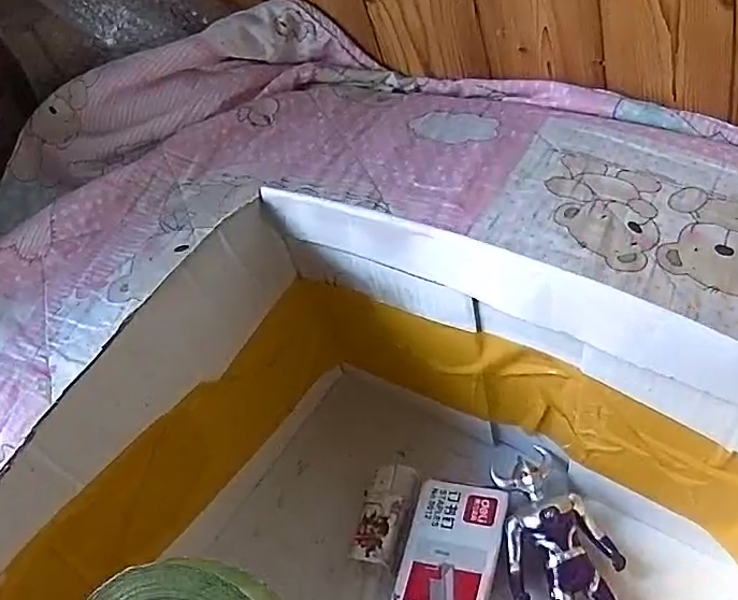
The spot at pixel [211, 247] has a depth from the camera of 24.3 cm.
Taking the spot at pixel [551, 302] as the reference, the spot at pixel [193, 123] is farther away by 32.7 cm.
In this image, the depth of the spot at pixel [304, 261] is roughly 27.6 cm.
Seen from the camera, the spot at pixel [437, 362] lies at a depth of 26.7 cm.
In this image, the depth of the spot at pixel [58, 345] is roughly 41.5 cm.
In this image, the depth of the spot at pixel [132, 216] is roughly 49.4 cm.
